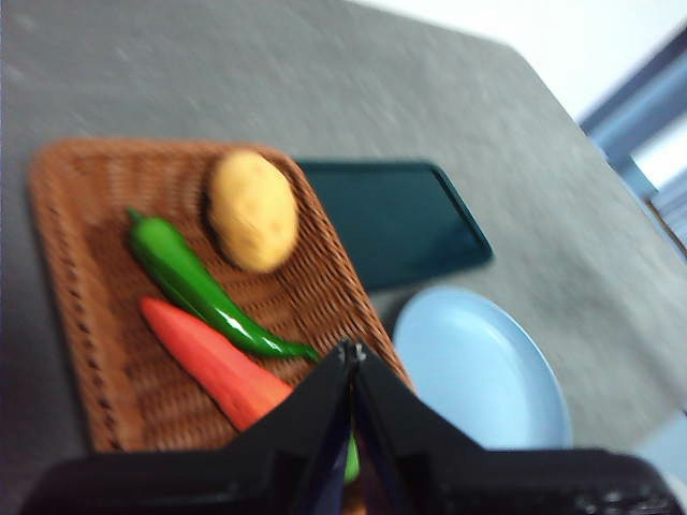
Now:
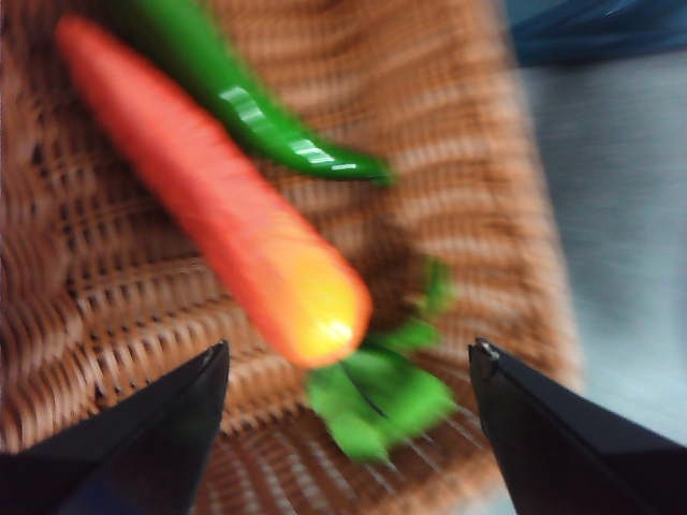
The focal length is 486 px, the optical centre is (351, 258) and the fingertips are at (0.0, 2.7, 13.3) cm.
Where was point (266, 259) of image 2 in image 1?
[263, 397]
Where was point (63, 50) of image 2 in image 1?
[143, 312]
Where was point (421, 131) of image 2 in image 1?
[329, 327]
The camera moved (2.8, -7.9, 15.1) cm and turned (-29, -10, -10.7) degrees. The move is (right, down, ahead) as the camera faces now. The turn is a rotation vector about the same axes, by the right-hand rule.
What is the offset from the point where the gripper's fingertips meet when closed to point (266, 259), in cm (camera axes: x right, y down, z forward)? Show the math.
Same point in image 1: (263, 397)
Lens distortion: small
With the camera's turn undone = (263, 397) rotated by (29, 10, 10.7) degrees = (350, 136)
Disparity in y = 136 − 259 = -123 px
Pixels from centre = 136 − 258 = -122 px
Depth = (focal length × move down − pixels from centre × move ahead) ÷ disparity = (486 × (-7.9) − (-122) × 15.1) ÷ (-123) = (-3839.4 − (-1842.2)) ÷ (-123) = -1997.2 ÷ (-123) = 16.2 cm
Right of the camera = (x − centre x) × depth ÷ focal length = (266 − 351) × 16.2 ÷ 486 = -2.8 cm
Down from the camera = (y − centre y) × depth ÷ focal length = (259 − 258) × 16.2 ÷ 486 = 0.0 cm
Offset = (right, down, depth) − fingertips = (-2.8, 0.0, 16.2) − (0.0, 2.7, 13.3) = (-2.8, -2.7, 2.9) cm
Between the fingers? no
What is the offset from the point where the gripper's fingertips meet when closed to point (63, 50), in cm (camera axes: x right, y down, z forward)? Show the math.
Same point in image 1: (143, 312)
Lens distortion: small
With the camera's turn undone = (143, 312) rotated by (29, 10, 10.7) degrees = (241, 26)
Disparity in x = 241 − 63 = 178 px
Pixels from centre = 241 − 351 = -110 px
Depth = (focal length × move right − pixels from centre × move ahead) ÷ disparity = (486 × 2.8 − (-110) × 15.1) ÷ 178 = (1360.8 − (-1661)) ÷ 178 = 3021.8 ÷ 178 = 17.0 cm
Right of the camera = (x − centre x) × depth ÷ focal length = (63 − 351) × 17.0 ÷ 486 = -10.1 cm
Down from the camera = (y − centre y) × depth ÷ focal length = (50 − 258) × 17.0 ÷ 486 = -7.3 cm
Offset = (right, down, depth) − fingertips = (-10.1, -7.3, 17.0) − (0.0, 2.7, 13.3) = (-10.1, -10.0, 3.7) cm
Between the fingers? no
